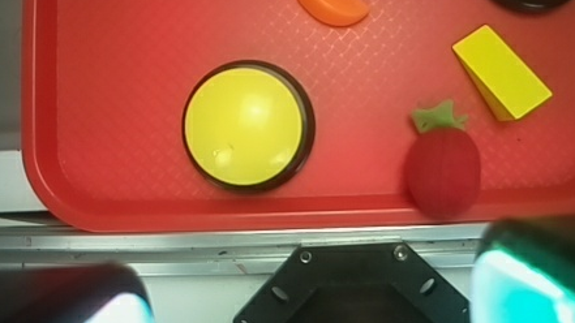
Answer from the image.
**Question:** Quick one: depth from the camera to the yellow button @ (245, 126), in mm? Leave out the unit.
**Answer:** 251

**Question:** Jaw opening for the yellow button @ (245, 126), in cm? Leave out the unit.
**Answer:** 8.0

